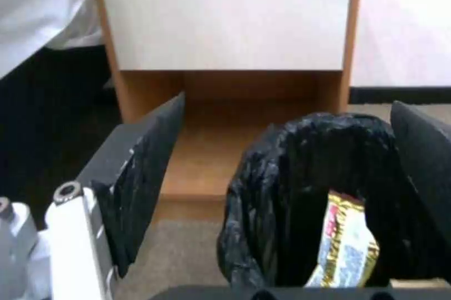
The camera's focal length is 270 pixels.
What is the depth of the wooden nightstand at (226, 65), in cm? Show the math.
Actual size ≈ 37.9 cm
Edges: (111, 68), (351, 63)
Apparent size = √((351 − 111)² + (68 − 63)²) = 240 px
Depth = focal length × actual size ÷ apparent size = 270 × 37.9 ÷ 240 = 42.6 cm
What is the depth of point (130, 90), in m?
0.463
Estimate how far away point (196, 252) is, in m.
0.538
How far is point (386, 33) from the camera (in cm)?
81.2
